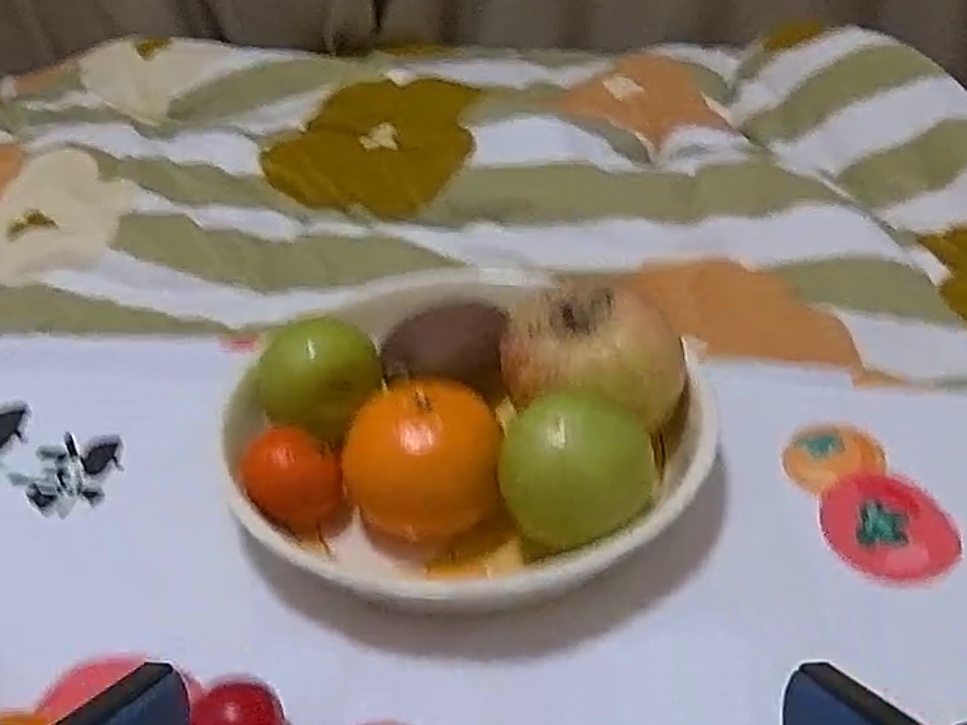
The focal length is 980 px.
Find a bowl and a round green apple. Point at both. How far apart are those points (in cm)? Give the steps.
Bowl: pixel (394, 580), depth ~ 31.1 cm
Round green apple: pixel (576, 457), depth ~ 31.8 cm
Offset across the image ~ 7.1 cm
Depth offset = 31.8 - 31.1 = 0.7 cm
Straight-line distance = sqrt(offset across the image**2 + depth offset**2) = sqrt(7.1**2 + 0.7**2) = 7.1 cm
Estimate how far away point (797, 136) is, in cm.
105.9
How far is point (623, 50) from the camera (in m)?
1.353
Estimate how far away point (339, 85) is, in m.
1.134
